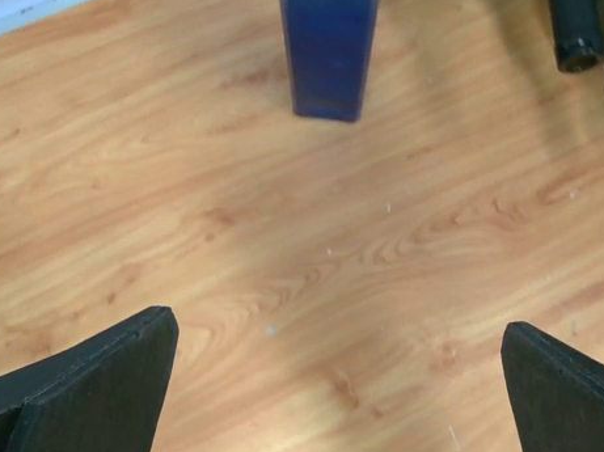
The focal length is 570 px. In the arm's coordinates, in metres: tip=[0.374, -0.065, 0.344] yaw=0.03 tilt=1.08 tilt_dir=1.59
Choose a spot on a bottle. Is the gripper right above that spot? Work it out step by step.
Bottle: at (566, 4)
Going straight down, the gripper lands at: (337, 357)
Offset right in the picture ≈ 0.140 m
Offset up in the picture ≈ 0.214 m
Picture right, in the arm's axes = (cos(yaw), sin(yaw)) = (cos(0.03), sin(0.03)) = (1.000, 0.030)
Picture up, in the arm's axes = (-sin(yaw), cos(yaw)) = (-0.030, 1.000)
Move = offset right × picture right + offset up × picture up = 0.140 × (1.000, 0.030) + 0.214 × (-0.030, 1.000) = (0.134, 0.218) m
Target = tip + move = (0.374, -0.065) + (0.134, 0.218) = (0.508, 0.153) m
Length of the move = √(0.134² + 0.218²) = 0.256 m
Lined up (within 0.02 m)? 0.256 ≥ 0.02, so no
